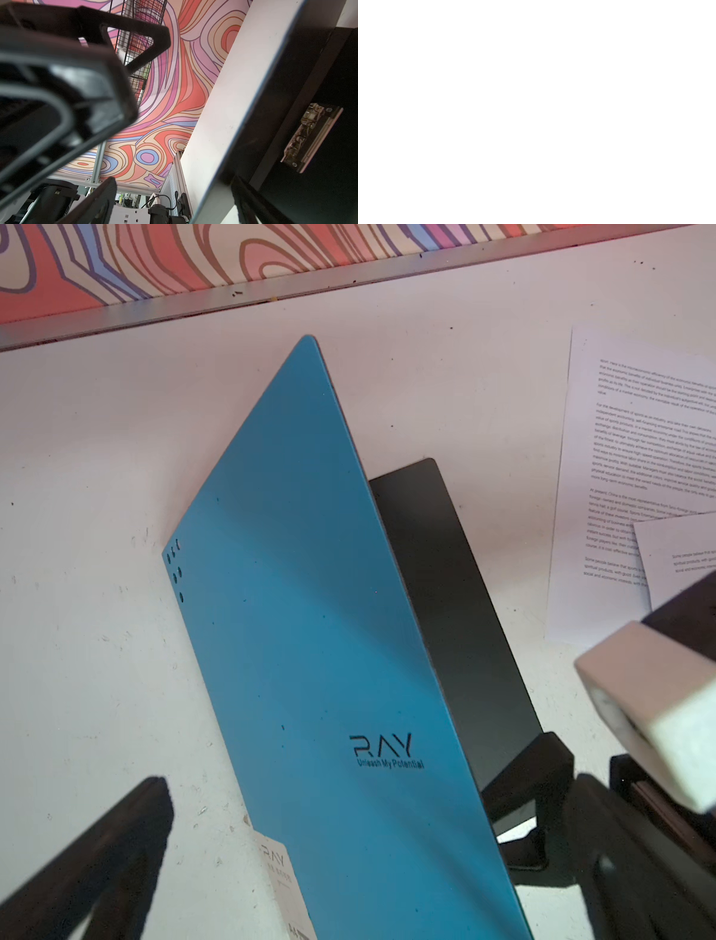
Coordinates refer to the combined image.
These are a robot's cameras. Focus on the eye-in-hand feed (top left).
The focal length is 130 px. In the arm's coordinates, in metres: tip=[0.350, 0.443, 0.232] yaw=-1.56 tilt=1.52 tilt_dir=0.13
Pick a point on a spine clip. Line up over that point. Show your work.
Spine clip: pixel (310, 135)
Spot straight below the gripper: (335, 223)
Gap right in the picture ~ 0.050 m, after correcting for the viewing angle (in raw pixels, the point is left of the landing spot)
Gap up in the picture ~ 0.082 m
Picture right, in the arm's axes = (cos(yaw), sin(yaw)) = (cos(-1.56), sin(-1.56)) = (0.011, -1.000)
Picture up, in the arm's axes = (-sin(yaw), cos(yaw)) = (1.000, 0.011)
Move = gap right * picture right + gap up * picture up = 0.050 * (0.011, -1.000) + 0.082 * (1.000, 0.011) = (0.083, -0.049) m
Target = tip + move = (0.350, 0.443) + (0.083, -0.049) = (0.433, 0.394) m
Distance to move = sqrt(0.083**2 + (-0.049)**2) = 0.096 m
Lined up before the move (within 0.02 m)? 0.096 >= 0.02, so no
